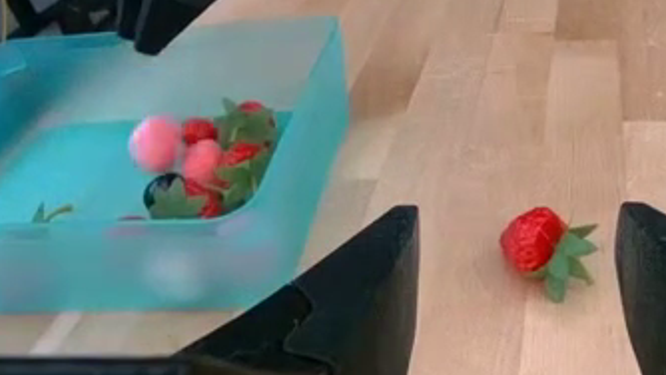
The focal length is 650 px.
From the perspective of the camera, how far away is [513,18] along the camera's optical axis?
496mm

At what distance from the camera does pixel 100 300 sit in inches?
13.93

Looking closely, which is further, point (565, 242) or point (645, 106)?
point (645, 106)

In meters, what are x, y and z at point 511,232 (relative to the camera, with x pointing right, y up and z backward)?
(0.083, -0.021, -0.296)

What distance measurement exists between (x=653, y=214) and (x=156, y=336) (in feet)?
0.926

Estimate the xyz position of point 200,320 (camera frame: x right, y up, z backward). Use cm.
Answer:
(-6.2, -6.3, -33.7)

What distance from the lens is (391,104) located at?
44.3cm

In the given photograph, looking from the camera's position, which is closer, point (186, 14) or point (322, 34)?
point (186, 14)

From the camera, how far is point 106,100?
0.510 meters

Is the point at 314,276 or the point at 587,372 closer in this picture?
the point at 314,276

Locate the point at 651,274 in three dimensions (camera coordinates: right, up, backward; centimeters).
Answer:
(4.2, -1.2, -8.1)

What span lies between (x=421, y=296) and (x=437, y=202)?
67 mm

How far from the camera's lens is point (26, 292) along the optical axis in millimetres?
360

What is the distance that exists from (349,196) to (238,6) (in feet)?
1.053

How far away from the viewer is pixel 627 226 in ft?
0.314

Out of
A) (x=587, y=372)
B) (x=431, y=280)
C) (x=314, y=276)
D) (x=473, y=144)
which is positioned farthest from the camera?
(x=473, y=144)

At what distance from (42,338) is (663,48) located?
1.347 ft

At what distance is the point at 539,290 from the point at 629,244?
21.4cm

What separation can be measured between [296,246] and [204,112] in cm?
18.0

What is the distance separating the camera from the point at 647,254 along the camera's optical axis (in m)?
0.082

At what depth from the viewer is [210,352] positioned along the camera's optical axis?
0.219ft

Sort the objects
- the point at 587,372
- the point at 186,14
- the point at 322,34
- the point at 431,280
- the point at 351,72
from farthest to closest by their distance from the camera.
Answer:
the point at 351,72
the point at 322,34
the point at 186,14
the point at 431,280
the point at 587,372

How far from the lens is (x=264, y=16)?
599mm
